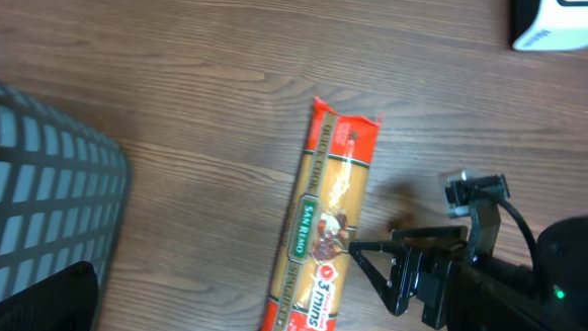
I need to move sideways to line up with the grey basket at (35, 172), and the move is 16.5 centimeters left.
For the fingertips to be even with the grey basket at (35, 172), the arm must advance 13.7 centimeters.
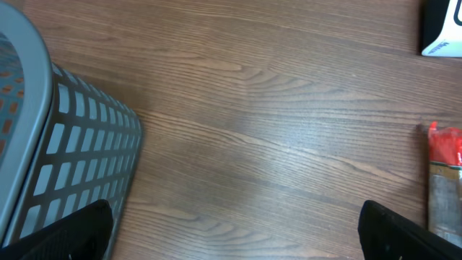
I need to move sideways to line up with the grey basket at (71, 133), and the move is 15.0 centimeters left.
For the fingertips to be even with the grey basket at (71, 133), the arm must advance 12.3 centimeters.
